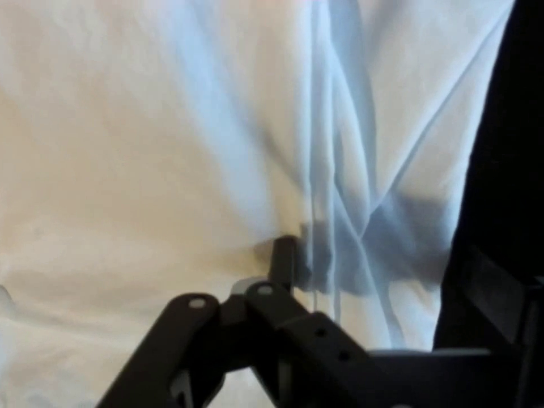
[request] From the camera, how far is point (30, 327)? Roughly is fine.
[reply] 0.21 m
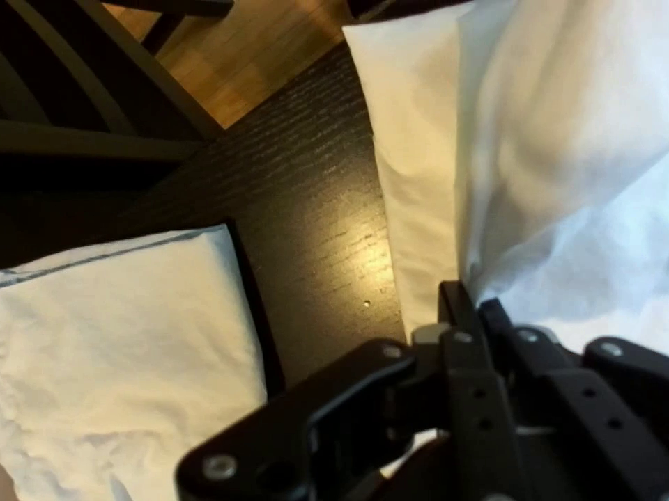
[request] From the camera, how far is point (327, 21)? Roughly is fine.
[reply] 1.26 m
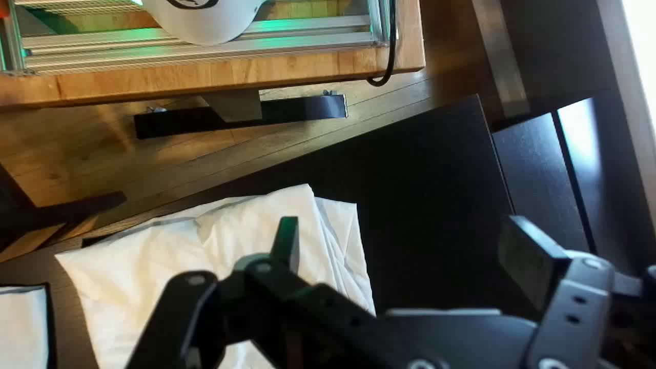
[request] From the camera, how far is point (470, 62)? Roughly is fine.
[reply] 1.59 m
